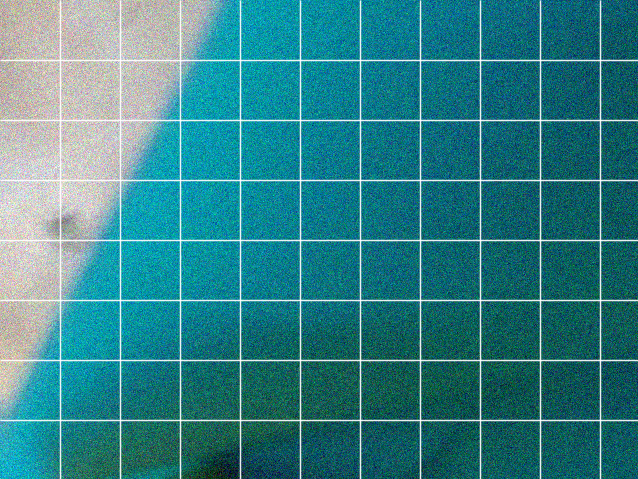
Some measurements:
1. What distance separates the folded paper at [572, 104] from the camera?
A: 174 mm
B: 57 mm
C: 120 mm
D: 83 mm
B
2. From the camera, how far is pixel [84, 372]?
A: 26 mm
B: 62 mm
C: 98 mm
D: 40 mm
C
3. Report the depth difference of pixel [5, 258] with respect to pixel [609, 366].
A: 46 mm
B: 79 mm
A
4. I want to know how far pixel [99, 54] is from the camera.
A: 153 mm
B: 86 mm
B
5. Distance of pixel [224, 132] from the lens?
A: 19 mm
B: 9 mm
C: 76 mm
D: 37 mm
C
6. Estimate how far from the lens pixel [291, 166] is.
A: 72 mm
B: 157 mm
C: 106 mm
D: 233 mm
A
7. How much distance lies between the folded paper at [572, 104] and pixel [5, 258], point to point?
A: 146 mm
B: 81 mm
B
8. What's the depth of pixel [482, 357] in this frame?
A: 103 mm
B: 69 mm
B
